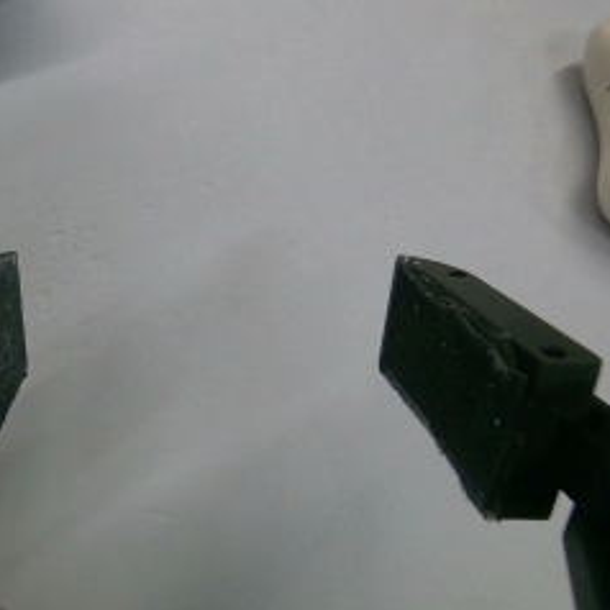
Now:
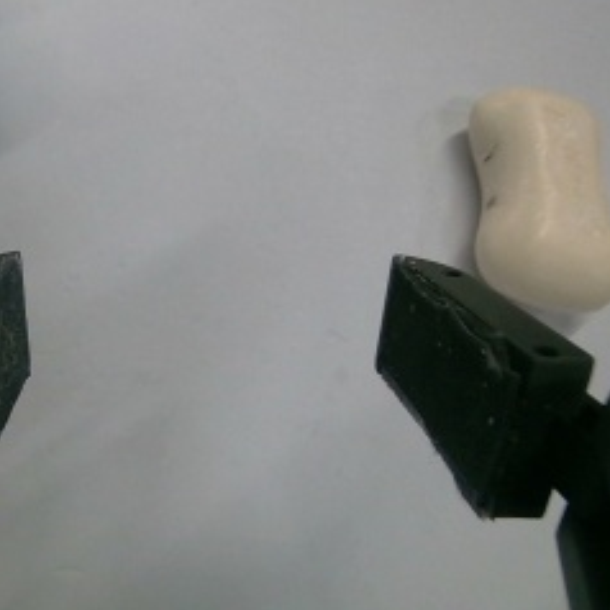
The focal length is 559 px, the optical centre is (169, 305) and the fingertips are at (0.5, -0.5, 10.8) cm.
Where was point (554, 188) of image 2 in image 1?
out of view
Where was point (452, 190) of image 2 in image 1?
[563, 125]
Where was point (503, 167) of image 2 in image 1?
out of view
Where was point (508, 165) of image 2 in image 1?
out of view
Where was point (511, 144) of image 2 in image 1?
out of view
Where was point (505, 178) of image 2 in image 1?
out of view
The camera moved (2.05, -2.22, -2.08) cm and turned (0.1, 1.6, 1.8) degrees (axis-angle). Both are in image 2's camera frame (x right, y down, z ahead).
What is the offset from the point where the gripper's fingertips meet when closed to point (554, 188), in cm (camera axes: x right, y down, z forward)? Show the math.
In image 1: out of view, so can't triangulate
Estimated depth ≈ 19.3 cm
Right of the camera ≈ 13.5 cm
Down from the camera ≈ -4.1 cm
Offset = (right, down, depth) - fingertips = (13.5, -4.1, 19.3) - (0.5, -0.5, 10.8) = (13.0, -3.6, 8.5) cm
If I closed now, would that point be between the fingertips? no
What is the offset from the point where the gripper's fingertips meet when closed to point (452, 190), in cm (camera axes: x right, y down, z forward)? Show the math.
In image 1: (563, 125)
Lens distortion: small
Without the rotation = (563, 125) rotated by (-0.1, -1.6, -1.8) degrees = (534, 118)
Disparity in x = 534 - 452 = 82 px
Pixels from centre = 534 - 169 = 365 px
Depth = (focal length · move right - pixels from centre · move ahead) / disparity = (559 · 2.05 - 365 · (-2.08)) / 82 = (1145.95 - (-759.2)) / 82 = 1905.15 / 82 = 23.2 cm
Right of the camera = (x - centre x) · depth / focal length = (452 - 169) · 23.2 / 559 = 11.7 cm
Down from the camera = (y - centre y) · depth / focal length = (190 - 305) · 23.2 / 559 = -4.8 cm
Offset = (right, down, depth) - fingertips = (11.7, -4.8, 23.2) - (0.5, -0.5, 10.8) = (11.2, -4.3, 12.4) cm
If I closed now, would that point be between the fingertips? no
